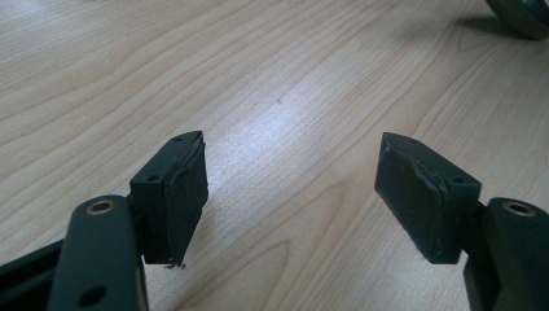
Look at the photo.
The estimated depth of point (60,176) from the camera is 4.6 inches.
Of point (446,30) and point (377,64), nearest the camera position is point (377,64).
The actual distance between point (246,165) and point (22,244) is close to 3.5 inches.
